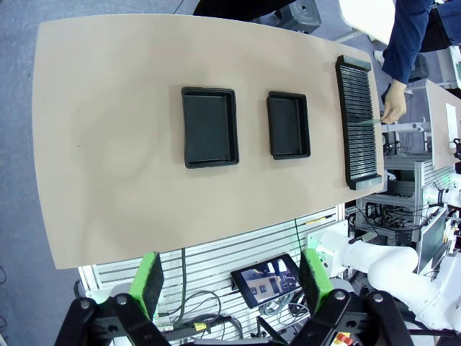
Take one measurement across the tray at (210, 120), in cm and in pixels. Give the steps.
Physical size: about 12.6 cm
Edge pixels: (185, 128), (235, 125)
Apparent size = sqrt((235 - 185)^2 + (128 - 125)^2) = 50 px
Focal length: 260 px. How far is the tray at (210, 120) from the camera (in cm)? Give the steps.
Distance = focal length * physical size / apparent size = 260 * 12.6 / 50 = 65.5 cm
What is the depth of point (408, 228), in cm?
163.0
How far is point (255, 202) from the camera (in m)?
0.71
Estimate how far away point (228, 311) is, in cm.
85.3
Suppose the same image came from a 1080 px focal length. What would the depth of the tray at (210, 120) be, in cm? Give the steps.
Distance = focal length * physical size / apparent size = 1080 * 12.6 / 50 = 272.2 cm
